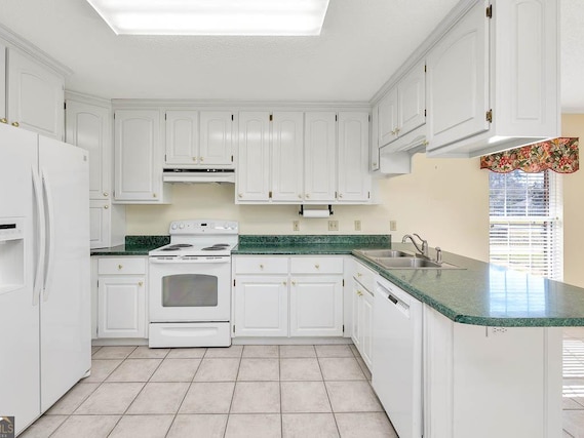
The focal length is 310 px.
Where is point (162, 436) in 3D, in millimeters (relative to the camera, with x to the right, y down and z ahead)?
(-733, 1230, 1701)

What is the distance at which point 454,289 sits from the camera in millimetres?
1469

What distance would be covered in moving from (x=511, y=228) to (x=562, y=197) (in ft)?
2.17

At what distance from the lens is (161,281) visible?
108 inches

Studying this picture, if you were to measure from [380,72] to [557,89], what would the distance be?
1.27 meters

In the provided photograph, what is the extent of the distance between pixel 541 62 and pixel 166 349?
3271 mm

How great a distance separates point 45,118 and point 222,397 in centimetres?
237

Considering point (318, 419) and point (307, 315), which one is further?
point (307, 315)

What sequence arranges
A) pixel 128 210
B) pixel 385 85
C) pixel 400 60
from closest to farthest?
pixel 400 60, pixel 385 85, pixel 128 210

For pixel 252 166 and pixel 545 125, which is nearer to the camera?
pixel 545 125

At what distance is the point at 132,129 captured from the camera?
3.01m

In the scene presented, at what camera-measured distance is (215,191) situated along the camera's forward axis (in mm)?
3368

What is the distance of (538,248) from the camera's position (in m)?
3.76

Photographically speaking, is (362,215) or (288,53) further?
(362,215)

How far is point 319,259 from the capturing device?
2902 mm

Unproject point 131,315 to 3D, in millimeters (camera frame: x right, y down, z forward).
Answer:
(-1489, 895, 2777)

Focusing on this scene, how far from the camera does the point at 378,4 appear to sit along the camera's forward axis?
1.68m

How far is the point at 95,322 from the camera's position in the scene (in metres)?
2.76

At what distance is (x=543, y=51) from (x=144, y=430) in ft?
9.36

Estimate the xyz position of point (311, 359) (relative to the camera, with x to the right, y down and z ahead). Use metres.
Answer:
(0.16, 1.21, 2.65)

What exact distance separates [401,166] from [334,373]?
1.93 meters

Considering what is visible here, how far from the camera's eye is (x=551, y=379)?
1347 mm

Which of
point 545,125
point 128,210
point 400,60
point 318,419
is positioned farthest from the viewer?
point 128,210
